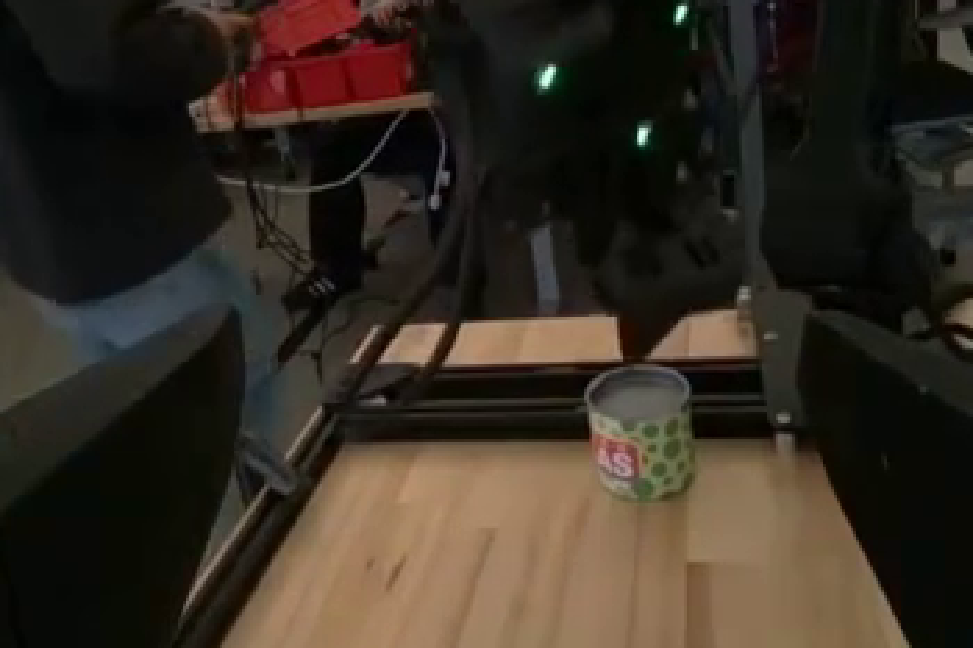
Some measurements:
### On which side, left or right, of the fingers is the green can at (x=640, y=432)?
Right, I think.

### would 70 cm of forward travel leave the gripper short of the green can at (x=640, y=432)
no

